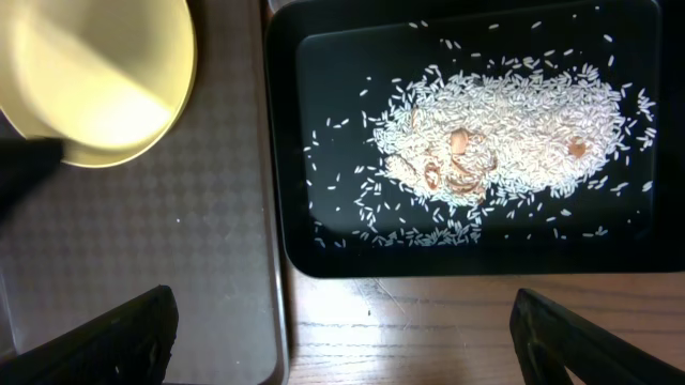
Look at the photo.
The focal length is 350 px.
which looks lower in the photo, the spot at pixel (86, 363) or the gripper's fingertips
The spot at pixel (86, 363)
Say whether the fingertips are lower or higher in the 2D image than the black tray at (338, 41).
Lower
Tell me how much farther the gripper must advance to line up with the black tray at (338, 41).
About 21.0 cm
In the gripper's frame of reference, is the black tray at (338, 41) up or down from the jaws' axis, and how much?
Up 6.6 cm
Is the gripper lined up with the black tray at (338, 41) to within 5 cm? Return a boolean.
False
